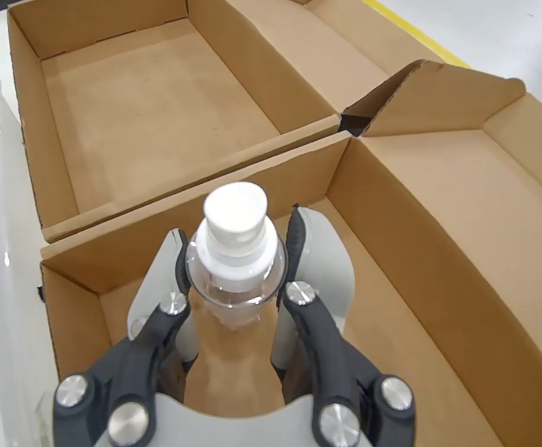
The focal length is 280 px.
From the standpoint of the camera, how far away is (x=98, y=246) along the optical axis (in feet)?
0.510

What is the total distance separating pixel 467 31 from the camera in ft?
5.432

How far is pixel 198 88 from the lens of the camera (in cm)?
30.6

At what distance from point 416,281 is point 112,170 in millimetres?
265

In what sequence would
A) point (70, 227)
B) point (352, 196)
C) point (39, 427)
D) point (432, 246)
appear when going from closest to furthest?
point (39, 427), point (70, 227), point (432, 246), point (352, 196)

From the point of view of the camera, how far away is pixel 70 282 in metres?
0.166

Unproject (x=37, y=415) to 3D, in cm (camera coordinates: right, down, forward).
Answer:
(-8.7, 7.2, 9.2)

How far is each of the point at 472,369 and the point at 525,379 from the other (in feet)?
0.105

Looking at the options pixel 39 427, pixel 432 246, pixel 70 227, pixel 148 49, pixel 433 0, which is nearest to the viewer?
pixel 39 427

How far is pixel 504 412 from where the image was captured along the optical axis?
16.5 cm

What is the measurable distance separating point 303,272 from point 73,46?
16.32 inches

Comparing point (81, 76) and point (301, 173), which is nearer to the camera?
point (301, 173)

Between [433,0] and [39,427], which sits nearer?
[39,427]

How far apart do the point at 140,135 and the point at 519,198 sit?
342mm

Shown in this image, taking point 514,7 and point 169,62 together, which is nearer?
point 169,62

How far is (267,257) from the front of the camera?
9.5 cm

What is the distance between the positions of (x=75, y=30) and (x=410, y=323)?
467 millimetres

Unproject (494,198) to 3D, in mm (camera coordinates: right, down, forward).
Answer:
(166, -18, 214)

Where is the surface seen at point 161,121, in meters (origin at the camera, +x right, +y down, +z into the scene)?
(-0.113, -0.104, 0.279)

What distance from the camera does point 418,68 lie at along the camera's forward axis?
180 mm

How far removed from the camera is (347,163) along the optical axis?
212 mm

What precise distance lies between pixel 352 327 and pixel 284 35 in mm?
270

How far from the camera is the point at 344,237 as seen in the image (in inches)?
9.17
